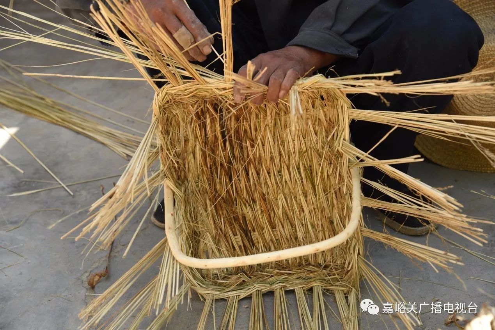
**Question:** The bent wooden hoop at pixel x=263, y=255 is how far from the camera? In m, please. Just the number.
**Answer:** 0.868

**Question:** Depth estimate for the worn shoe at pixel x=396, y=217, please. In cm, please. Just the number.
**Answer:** 112.5

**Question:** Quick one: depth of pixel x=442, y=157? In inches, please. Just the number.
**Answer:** 50.6

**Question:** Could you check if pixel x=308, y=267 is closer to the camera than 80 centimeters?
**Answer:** No.

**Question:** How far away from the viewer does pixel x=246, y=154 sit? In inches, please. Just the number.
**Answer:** 39.5

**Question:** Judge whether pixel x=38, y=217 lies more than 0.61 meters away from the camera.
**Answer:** Yes.

